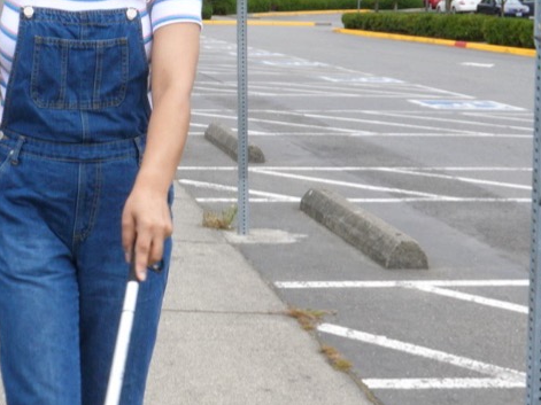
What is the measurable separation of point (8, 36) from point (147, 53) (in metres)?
0.29

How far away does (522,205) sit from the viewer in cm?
1036

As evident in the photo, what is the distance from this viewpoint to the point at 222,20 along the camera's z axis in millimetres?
56999

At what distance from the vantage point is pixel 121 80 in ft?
8.70

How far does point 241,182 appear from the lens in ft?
28.0

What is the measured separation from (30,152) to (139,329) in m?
0.46

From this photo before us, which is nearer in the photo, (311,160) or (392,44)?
(311,160)

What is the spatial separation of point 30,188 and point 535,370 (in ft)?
6.04

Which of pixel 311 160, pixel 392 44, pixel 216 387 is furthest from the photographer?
pixel 392 44

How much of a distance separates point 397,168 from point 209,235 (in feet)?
14.1

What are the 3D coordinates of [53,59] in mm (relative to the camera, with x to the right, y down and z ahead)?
(-440, -293, 2603)

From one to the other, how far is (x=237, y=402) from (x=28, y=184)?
252 cm

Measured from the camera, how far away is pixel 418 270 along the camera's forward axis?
7.79 meters

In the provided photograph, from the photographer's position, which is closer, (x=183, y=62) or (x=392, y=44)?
(x=183, y=62)

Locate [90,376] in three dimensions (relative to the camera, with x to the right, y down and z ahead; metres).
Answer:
(-0.39, 0.38, 2.80)

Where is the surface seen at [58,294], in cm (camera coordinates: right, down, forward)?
(-43, 19, 262)

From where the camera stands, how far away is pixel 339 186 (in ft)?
37.0

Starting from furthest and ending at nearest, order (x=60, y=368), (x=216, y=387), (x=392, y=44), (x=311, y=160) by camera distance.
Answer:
(x=392, y=44), (x=311, y=160), (x=216, y=387), (x=60, y=368)

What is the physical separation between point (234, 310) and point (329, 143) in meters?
7.98

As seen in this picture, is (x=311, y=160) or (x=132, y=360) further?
(x=311, y=160)

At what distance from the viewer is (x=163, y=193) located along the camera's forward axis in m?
2.54

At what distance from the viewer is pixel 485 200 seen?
1060cm

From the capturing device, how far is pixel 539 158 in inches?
150
